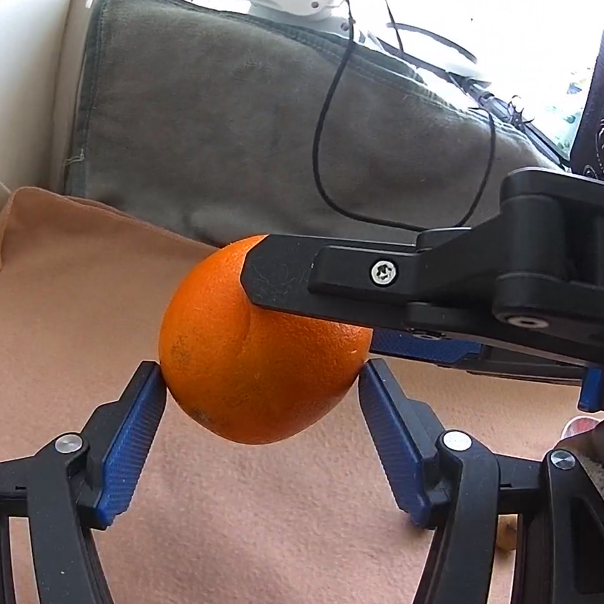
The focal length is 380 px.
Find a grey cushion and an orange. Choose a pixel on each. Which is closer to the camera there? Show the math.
Grey cushion: pixel (199, 107), depth ≈ 26.9 cm
Orange: pixel (254, 374), depth ≈ 9.4 cm
Comparison: 9.4 < 26.9
Closer to the camera: orange
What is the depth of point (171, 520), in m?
0.15
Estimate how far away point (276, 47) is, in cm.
24.9
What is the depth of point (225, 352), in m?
0.10
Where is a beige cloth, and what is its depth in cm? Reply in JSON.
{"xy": [282, 551], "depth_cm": 14.8}
